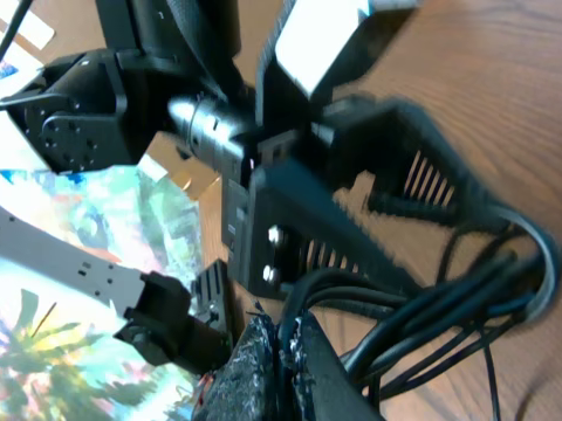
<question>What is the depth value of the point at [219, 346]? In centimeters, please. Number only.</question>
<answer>48.7</answer>
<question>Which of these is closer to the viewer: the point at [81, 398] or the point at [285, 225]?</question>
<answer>point at [285, 225]</answer>
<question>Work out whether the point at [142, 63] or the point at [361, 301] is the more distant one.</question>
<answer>point at [142, 63]</answer>
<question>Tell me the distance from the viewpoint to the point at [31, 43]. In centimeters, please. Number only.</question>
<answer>75.7</answer>
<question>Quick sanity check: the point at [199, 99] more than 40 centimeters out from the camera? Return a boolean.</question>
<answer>False</answer>
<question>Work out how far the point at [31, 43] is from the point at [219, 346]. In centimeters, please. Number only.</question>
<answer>72.8</answer>
